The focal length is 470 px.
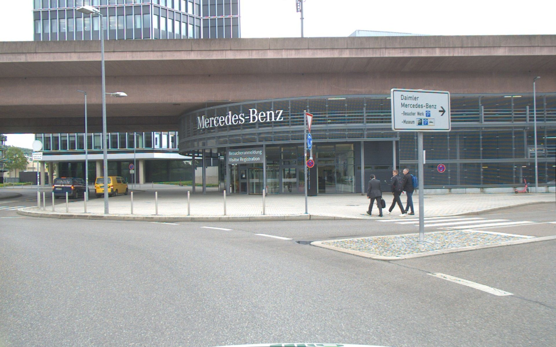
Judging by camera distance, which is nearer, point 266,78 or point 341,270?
point 341,270

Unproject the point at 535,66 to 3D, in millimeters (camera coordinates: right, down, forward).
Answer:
(21704, -8499, 40163)

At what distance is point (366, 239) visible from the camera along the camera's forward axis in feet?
37.1

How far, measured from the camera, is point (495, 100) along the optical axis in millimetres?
42177

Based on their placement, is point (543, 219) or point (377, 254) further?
point (543, 219)

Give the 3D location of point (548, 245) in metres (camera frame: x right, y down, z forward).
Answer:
(5.76, 1.55, 10.11)

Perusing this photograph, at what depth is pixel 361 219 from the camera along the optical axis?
667 inches

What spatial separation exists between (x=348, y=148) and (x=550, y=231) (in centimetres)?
2838

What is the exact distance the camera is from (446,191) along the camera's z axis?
35.0 m

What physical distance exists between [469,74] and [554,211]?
2306cm

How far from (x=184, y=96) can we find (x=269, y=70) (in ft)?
24.9

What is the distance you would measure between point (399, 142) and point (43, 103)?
98.5 ft

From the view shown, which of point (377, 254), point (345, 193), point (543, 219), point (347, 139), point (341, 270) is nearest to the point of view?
point (341, 270)

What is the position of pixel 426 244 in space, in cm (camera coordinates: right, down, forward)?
(317, 156, 1033)

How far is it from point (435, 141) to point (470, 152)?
4.27 metres

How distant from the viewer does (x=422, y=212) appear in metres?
19.4

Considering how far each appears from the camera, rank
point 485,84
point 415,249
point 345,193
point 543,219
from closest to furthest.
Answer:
point 415,249 → point 543,219 → point 345,193 → point 485,84

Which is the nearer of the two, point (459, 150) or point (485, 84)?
point (459, 150)

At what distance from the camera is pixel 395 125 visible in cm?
1043

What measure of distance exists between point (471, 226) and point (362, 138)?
2103cm

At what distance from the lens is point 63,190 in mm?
42006

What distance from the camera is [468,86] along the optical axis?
40.6 m

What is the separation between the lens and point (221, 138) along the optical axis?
38.8 meters
